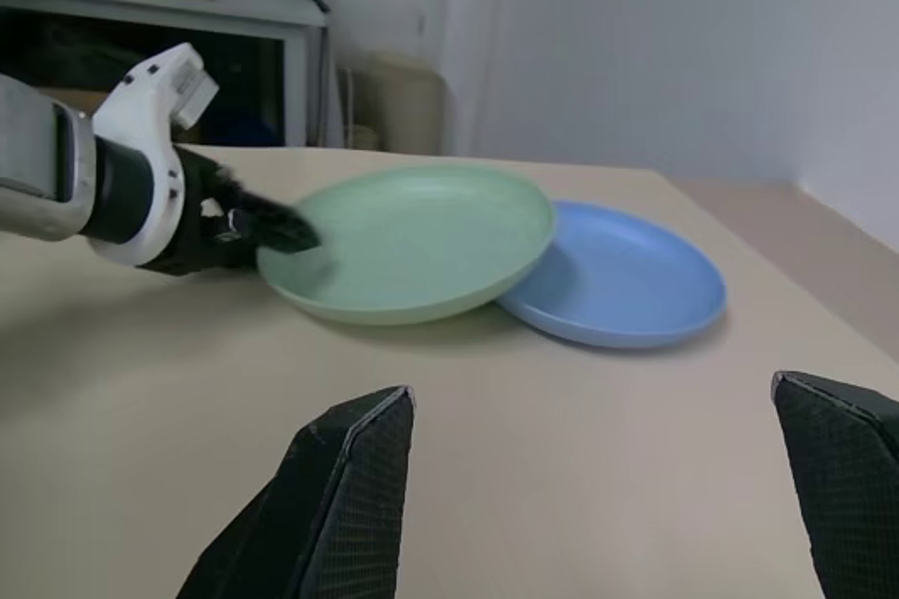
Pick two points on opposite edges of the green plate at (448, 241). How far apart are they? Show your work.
Actual span ≈ 18.5 cm
Edges: (258, 261), (553, 231)
Apparent span = sqrt((553 - 258)^2 + (261 - 231)^2) = 297 px
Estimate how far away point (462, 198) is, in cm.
51.9
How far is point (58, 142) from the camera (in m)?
0.29
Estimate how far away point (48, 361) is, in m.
0.33
